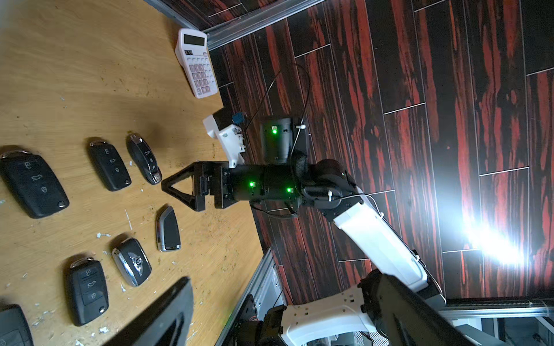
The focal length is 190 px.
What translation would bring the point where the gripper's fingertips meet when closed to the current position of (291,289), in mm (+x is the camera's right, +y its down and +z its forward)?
(32, 388, 697)

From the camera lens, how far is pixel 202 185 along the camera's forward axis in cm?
27.4

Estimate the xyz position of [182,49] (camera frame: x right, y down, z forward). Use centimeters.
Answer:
(-24.6, -28.6, 46.9)

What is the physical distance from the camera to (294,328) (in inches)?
16.75

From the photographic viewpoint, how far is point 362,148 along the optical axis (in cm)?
61.9

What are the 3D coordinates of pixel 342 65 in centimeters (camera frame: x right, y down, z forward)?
(17.7, -30.9, 58.6)

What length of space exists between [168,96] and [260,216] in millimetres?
474

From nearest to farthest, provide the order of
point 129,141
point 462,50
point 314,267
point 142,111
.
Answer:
point 129,141 < point 142,111 < point 462,50 < point 314,267

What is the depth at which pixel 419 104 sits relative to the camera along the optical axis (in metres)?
0.560

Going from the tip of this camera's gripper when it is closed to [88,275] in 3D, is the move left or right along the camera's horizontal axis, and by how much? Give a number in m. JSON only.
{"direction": "left", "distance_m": 0.241}

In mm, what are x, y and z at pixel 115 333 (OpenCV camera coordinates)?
(-234, 205, 268)

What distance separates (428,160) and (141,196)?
2.398 feet

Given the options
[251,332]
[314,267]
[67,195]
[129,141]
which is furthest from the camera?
[314,267]

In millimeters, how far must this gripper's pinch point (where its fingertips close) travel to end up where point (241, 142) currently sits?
248

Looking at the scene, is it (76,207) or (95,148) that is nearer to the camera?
(76,207)

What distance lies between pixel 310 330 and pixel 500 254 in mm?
654

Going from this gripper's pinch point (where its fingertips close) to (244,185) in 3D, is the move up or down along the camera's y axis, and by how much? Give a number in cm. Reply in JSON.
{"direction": "up", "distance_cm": 3.6}

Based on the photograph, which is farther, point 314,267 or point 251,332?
point 314,267

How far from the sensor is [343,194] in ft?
0.935

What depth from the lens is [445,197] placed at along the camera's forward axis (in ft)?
1.962

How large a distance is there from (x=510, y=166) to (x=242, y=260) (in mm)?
814

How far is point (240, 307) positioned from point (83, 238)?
413 millimetres

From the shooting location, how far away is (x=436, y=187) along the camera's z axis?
0.598 metres

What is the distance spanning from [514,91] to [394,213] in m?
0.426

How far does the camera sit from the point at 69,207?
245mm

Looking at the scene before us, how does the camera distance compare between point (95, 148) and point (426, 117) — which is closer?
point (95, 148)

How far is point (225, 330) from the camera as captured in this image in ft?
1.533
